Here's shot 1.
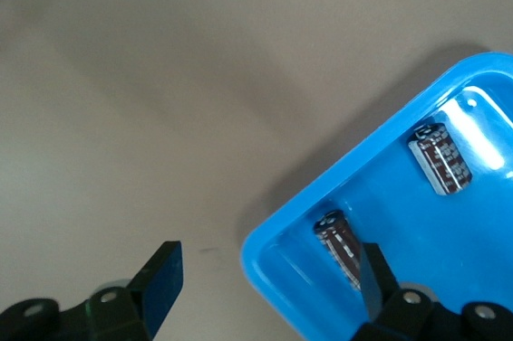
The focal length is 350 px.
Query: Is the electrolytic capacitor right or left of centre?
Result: right
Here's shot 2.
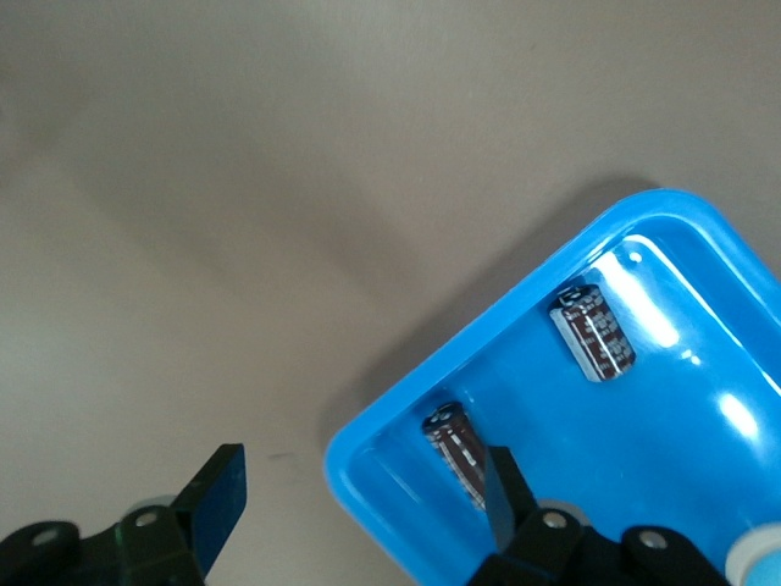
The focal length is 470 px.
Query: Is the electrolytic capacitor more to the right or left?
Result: right
